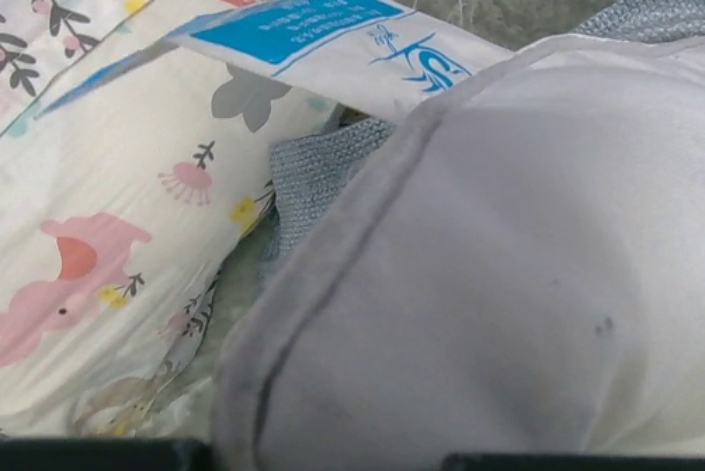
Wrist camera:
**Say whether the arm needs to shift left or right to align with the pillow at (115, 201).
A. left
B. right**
A

